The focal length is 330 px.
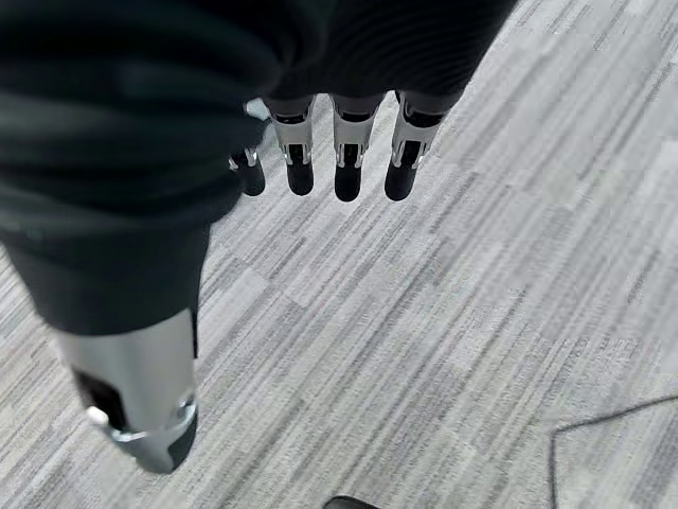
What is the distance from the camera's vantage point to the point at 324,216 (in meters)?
0.785

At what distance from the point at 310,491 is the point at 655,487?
0.561m

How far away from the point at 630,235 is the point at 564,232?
0.380 feet

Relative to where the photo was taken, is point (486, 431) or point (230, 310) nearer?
point (486, 431)

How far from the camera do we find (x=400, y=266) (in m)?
0.704

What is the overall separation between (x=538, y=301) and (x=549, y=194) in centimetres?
23.3

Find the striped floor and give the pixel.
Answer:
(424, 318)

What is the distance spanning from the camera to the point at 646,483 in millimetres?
516

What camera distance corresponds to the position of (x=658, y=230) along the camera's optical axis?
0.628 meters

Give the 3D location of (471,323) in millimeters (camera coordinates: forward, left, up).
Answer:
(639, -289, -101)

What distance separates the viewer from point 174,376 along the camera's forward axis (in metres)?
0.065

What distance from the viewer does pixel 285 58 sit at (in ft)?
0.200

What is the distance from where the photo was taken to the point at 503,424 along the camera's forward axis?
581 mm

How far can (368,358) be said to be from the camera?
65.7cm

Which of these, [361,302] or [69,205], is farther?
[361,302]

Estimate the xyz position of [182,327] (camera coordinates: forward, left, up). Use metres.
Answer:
(0.060, 0.025, -0.010)

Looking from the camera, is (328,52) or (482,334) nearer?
(328,52)

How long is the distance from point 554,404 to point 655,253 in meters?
0.347
